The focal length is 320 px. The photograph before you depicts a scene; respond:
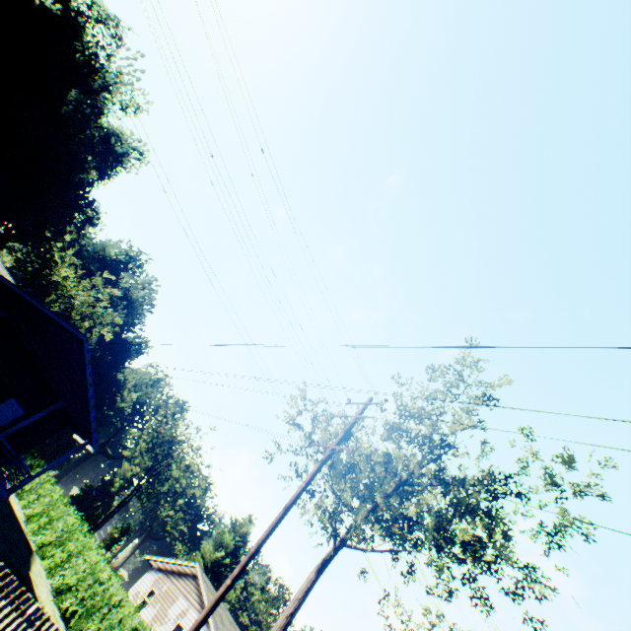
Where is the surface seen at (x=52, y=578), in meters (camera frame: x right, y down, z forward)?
(-14.38, 14.38, 17.27)

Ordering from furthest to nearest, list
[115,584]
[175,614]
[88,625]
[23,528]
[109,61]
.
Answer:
1. [109,61]
2. [175,614]
3. [23,528]
4. [115,584]
5. [88,625]

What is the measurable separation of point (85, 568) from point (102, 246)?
68.0 m

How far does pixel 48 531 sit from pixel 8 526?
4404 millimetres

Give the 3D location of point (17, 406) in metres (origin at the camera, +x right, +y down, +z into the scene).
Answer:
(-17.31, 5.29, 18.31)

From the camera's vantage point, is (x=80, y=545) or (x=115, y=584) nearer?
(x=115, y=584)

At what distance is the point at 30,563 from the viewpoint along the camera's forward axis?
16266 millimetres

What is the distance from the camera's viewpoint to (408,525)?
21797 mm

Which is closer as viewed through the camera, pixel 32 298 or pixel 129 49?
pixel 32 298

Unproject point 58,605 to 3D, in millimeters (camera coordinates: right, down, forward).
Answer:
(-12605, 14250, 15484)

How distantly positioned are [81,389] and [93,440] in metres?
2.67

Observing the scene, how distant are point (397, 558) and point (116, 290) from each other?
49835 mm

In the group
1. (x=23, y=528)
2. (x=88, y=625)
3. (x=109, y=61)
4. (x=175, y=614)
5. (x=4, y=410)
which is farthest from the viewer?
(x=109, y=61)

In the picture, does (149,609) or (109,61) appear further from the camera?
(109,61)

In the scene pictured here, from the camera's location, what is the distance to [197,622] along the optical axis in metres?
7.42

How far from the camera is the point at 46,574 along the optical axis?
17438mm

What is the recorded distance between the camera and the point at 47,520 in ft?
71.8

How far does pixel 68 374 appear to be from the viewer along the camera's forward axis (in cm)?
1614

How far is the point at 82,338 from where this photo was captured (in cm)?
1622

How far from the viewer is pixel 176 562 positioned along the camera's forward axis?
1127 inches

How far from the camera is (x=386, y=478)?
1583 centimetres

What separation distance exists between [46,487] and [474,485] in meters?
32.3

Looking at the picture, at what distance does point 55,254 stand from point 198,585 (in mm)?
51302
